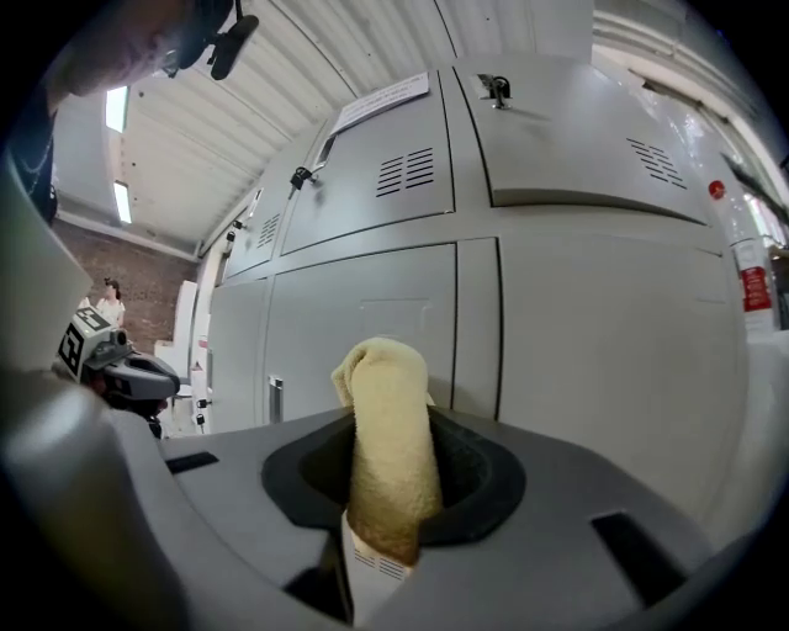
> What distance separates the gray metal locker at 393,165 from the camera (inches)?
7.5 inches.
